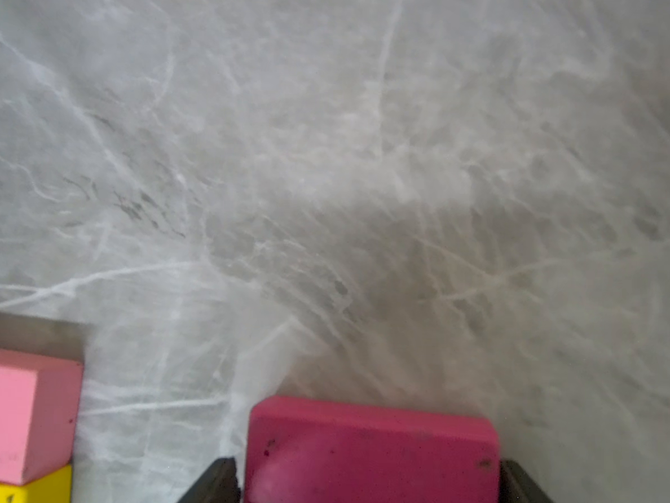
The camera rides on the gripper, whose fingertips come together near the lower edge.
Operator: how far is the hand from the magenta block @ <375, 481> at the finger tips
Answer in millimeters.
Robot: Around 8 mm to the magenta block @ <375, 481>.
